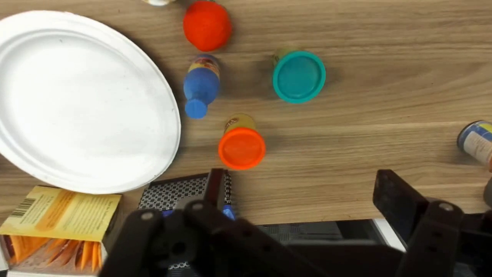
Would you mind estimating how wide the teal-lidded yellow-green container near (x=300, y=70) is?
5 centimetres.

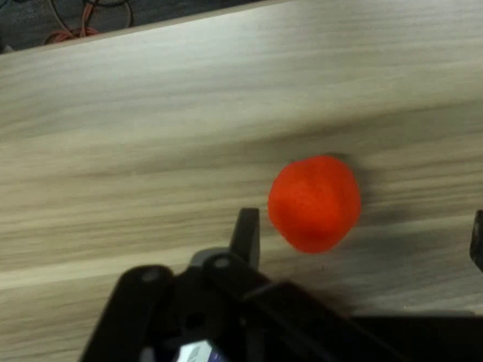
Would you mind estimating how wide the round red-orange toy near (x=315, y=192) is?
4 centimetres.

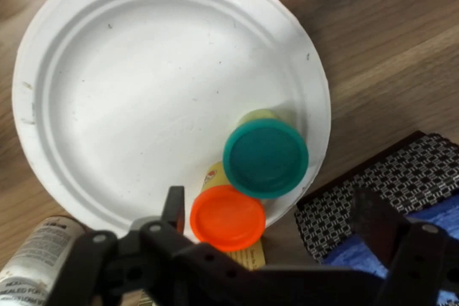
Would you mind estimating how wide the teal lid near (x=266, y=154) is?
5 centimetres.

